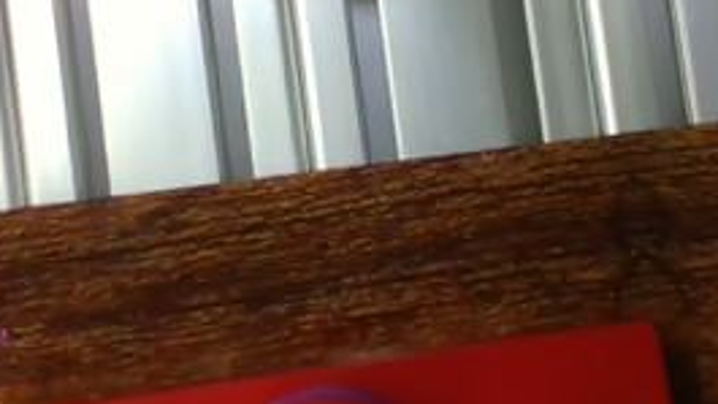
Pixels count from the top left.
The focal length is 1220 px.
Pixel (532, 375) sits 31.1 cm from the camera.
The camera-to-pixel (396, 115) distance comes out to 32.6 cm.
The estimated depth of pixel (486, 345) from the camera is 31.3 cm.
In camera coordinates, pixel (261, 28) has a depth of 32.8 cm.
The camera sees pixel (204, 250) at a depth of 32.4 cm.
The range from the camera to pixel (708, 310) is 32.1 cm.
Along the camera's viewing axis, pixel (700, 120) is 32.4 cm out.
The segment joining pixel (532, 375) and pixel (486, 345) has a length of 1.4 cm.
